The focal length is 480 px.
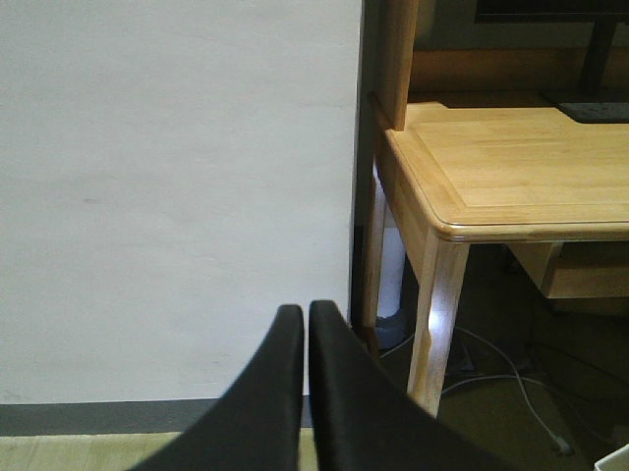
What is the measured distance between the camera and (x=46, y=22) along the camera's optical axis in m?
0.696

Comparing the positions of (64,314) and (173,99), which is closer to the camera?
(173,99)

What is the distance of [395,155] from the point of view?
74.2 cm

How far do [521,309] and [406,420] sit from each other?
1.610m

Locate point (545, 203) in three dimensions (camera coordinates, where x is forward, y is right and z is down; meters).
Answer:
(0.583, 0.287, -0.014)

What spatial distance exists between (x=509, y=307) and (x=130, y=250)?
3.834 feet

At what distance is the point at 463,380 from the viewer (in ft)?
4.238

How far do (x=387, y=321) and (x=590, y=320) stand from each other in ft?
2.098

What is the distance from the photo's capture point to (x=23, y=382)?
1.046 meters

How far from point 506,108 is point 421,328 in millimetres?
465

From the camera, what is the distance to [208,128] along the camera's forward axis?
0.785 m

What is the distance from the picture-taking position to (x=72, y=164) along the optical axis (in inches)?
31.77

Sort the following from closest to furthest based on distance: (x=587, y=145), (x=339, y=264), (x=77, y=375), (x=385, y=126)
(x=587, y=145) < (x=385, y=126) < (x=339, y=264) < (x=77, y=375)

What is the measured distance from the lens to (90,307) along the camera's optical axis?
955mm

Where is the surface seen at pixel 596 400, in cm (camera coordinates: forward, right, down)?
(123.1, 73.3, 46.7)

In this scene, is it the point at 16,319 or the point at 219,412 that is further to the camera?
the point at 16,319

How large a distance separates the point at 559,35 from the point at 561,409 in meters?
0.881

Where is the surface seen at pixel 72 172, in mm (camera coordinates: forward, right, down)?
(814, -385, -72)

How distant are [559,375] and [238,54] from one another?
1.171 metres

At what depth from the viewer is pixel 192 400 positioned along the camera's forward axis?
3.566 ft

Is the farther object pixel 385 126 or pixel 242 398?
pixel 385 126

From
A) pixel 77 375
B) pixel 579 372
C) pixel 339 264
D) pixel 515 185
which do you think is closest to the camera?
pixel 515 185

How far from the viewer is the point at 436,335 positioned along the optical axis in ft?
2.141
